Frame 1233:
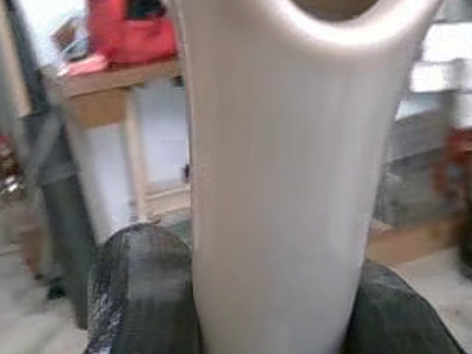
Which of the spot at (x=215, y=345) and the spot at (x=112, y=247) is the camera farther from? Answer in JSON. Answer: {"estimate": "spot at (x=112, y=247)"}
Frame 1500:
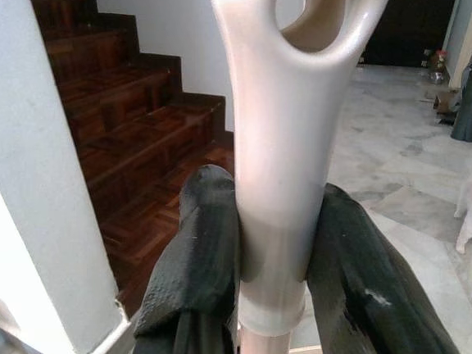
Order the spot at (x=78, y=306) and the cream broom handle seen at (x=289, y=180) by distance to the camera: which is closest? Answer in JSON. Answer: {"estimate": "cream broom handle seen at (x=289, y=180)"}
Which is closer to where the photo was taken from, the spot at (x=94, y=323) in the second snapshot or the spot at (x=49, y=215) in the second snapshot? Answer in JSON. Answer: {"estimate": "spot at (x=49, y=215) in the second snapshot"}
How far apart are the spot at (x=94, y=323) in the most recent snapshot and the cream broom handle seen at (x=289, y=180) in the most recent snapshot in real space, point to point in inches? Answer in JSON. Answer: {"estimate_in": 35.2}
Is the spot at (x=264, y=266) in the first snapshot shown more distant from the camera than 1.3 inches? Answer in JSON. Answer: {"estimate": true}
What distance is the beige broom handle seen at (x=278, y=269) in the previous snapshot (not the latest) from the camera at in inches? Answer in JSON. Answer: {"estimate_in": 2.7}
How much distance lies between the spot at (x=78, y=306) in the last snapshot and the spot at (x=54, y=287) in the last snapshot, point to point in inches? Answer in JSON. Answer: {"estimate_in": 3.9}
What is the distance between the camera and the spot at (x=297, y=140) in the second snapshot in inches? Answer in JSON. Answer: {"estimate_in": 2.5}
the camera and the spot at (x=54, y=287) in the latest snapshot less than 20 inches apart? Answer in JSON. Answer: {"estimate": false}
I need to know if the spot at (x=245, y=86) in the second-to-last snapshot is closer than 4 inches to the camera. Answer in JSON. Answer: {"estimate": true}
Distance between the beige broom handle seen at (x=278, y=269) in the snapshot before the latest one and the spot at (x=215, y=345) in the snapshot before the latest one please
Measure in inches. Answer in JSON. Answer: {"estimate_in": 0.6}
